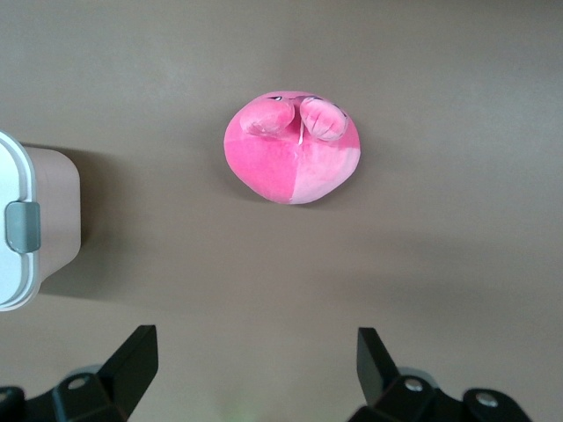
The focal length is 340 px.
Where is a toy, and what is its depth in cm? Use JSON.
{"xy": [292, 144], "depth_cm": 39.0}
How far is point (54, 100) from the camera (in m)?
0.547
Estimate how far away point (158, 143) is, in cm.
55.2
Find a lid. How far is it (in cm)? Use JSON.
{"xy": [20, 219], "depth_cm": 40.6}
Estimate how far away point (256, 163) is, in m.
0.426
